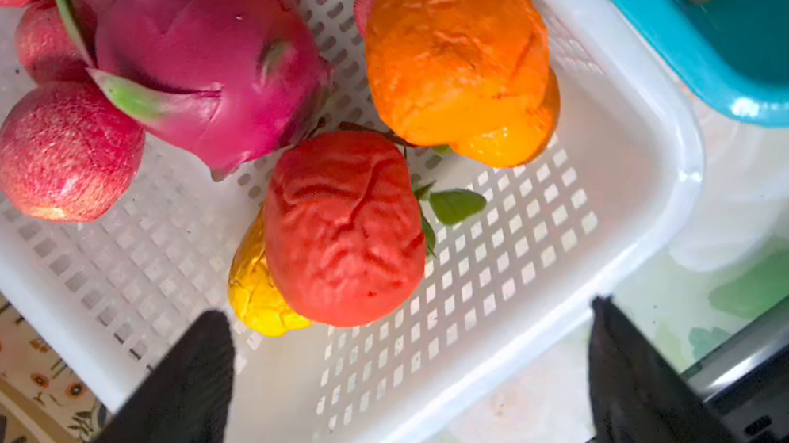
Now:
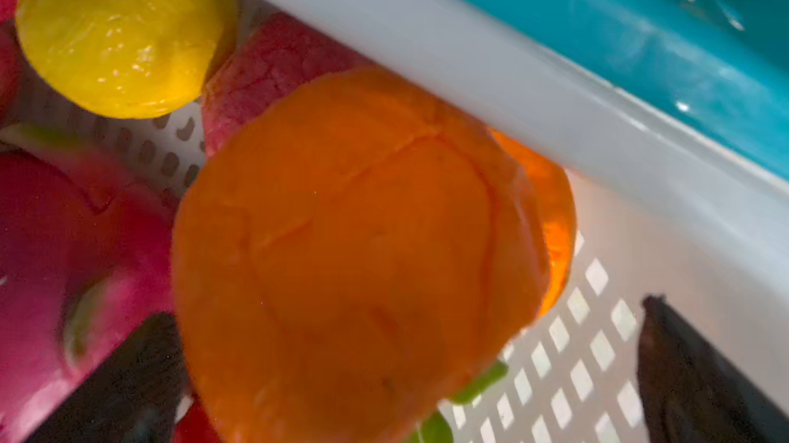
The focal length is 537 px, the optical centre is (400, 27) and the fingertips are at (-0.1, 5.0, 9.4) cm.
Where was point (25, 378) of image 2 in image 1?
[238, 72]
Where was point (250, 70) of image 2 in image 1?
out of view
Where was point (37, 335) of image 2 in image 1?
[249, 53]
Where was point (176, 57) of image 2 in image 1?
out of view
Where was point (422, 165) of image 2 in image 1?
[507, 0]
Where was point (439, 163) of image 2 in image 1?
[514, 4]
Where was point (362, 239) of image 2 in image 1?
[478, 15]
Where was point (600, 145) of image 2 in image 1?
[595, 28]
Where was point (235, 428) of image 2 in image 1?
[395, 75]
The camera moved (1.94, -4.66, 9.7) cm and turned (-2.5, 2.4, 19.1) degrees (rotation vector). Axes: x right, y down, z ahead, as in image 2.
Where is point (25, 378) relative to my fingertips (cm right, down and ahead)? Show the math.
Match in image 1: (238, 72)
Lens distortion: small
With the camera's turn undone = (238, 72) rotated by (2.5, -2.4, -19.1) degrees = (234, 104)
Shift in y = 104 − 378 = -274 px
Pixels from centre = 104 − 27 = 77 px
Depth = (focal length × move down − pixels from centre × move ahead) / shift = (537 × (-4.66) − 77 × 9.7) / (-274) = (-2502.42 − 746.9) / (-274) = -3249.32 / (-274) = 11.9 cm
Right of the camera ≈ -8.4 cm
Down from the camera ≈ 7.3 cm
Offset = (right, down, depth) − fingertips = (-8.4, 7.3, 11.9) − (-0.1, 5.0, 9.4) = (-8.3, 2.3, 2.5) cm
Would the fingertips close on that exact spot? no
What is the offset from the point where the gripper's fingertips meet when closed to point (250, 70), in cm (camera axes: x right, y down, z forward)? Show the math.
Match in image 1: out of view, so can't triangulate
Depth by eye ≈ 13.8 cm
Right of the camera = (x − centre x) × depth / focal length = (250 − 400) × 13.8 / 537 = -3.9 cm
Down from the camera = (y − centre y) × depth / focal length = (70 − 27) × 13.8 / 537 = 1.1 cm
Offset = (right, down, depth) − fingertips = (-3.9, 1.1, 13.8) − (-0.1, 5.0, 9.4) = (-3.8, -3.9, 4.4) cm
Would the fingertips close on that exact spot? no
